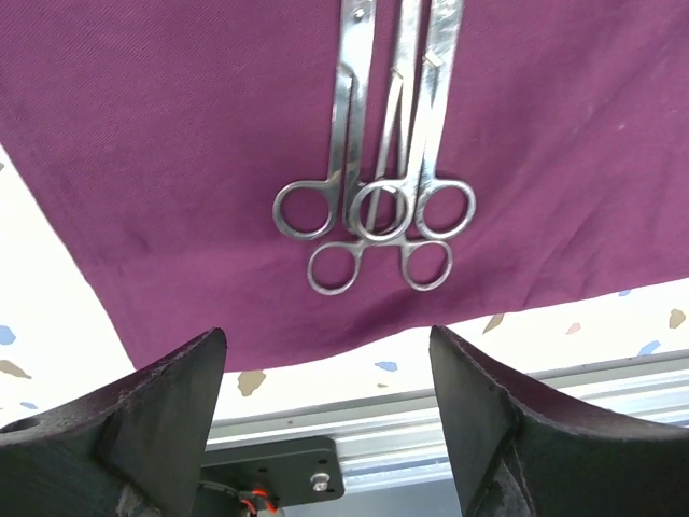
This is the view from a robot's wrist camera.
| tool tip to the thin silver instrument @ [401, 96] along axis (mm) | 66 |
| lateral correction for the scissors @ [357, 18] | right |
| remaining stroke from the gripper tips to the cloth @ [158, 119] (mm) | 60 |
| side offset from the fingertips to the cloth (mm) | 62 left |
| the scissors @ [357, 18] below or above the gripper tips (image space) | above |
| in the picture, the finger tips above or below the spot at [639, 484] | above |
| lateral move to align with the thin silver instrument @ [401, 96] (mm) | 27 right |
